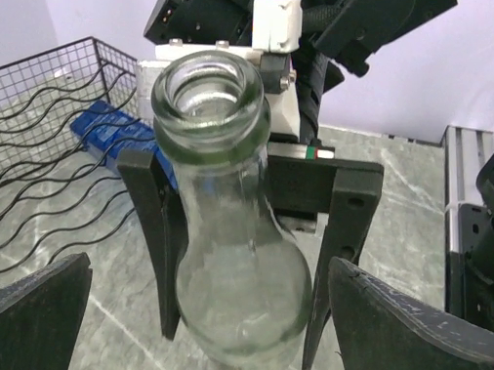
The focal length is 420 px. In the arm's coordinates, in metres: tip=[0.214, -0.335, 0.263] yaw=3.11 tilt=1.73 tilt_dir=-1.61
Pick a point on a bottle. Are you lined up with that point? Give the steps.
Bottle: pixel (245, 291)
Spot straight below the gripper: (208, 265)
Error right in the picture ≈ 0.014 m
Error up in the picture ≈ 0.022 m, ignoring height (the point only appears below the landing spot because of the viewpoint)
Picture right, in the arm's axes = (cos(yaw), sin(yaw)) = (cos(3.11), sin(3.11)) = (-1.000, 0.032)
Picture up, in the arm's axes = (-sin(yaw), cos(yaw)) = (-0.032, -1.000)
Move = error right · picture right + error up · picture up = 0.014 · (-1.000, 0.032) + 0.022 · (-0.032, -1.000) = (-0.015, -0.022) m
Goal = tip + move = (0.214, -0.335) + (-0.015, -0.022) = (0.199, -0.357) m
Length of the move = √((-0.015)² + (-0.022)²) = 0.027 m
Lined up (within 0.02 m)? 0.027 ≥ 0.02, so no
